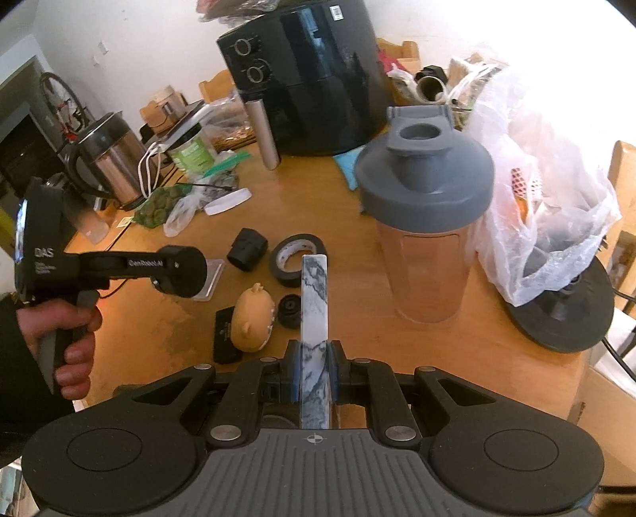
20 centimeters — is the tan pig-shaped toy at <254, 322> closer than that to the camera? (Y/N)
N

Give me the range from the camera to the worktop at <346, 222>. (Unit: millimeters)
401 millimeters

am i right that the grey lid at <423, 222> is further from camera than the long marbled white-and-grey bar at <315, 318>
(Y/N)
Y

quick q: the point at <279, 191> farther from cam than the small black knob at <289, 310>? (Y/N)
Y

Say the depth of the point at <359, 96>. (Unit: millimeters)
436 millimeters

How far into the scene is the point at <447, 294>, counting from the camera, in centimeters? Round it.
23 centimeters

